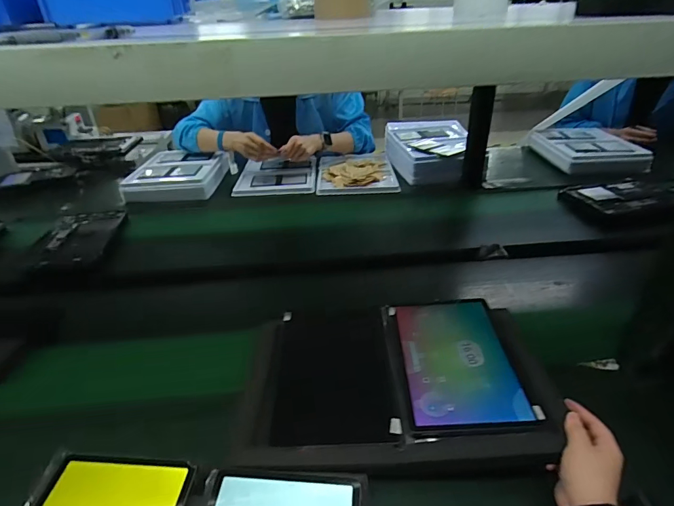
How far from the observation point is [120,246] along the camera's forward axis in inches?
34.94

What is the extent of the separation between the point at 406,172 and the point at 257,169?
1.651 ft

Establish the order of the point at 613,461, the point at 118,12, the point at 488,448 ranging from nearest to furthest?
the point at 613,461 → the point at 488,448 → the point at 118,12

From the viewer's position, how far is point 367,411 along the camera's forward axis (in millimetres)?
538

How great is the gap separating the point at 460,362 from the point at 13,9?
2.733 feet

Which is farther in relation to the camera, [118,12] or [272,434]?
[118,12]

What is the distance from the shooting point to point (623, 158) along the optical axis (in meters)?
1.245

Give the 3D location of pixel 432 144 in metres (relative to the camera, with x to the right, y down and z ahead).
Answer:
(0.308, -0.350, 1.311)

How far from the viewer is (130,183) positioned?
45.19 inches

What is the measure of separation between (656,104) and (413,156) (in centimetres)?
96.2

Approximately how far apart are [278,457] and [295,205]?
0.720 metres

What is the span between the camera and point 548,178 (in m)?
1.430

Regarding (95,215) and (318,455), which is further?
(95,215)

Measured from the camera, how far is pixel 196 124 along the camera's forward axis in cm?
134.1

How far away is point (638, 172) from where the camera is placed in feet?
4.020

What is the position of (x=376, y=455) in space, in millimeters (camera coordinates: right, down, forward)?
(47, 244, 490)

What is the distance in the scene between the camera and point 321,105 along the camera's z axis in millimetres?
1460

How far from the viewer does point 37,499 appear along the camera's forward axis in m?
0.449

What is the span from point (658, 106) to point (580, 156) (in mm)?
479

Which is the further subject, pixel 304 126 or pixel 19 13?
pixel 304 126

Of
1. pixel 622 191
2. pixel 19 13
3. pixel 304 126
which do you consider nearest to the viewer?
pixel 19 13

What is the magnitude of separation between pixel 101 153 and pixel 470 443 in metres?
1.527

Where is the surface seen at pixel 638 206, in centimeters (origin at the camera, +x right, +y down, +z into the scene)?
(76.0, -11.8, 102.6)
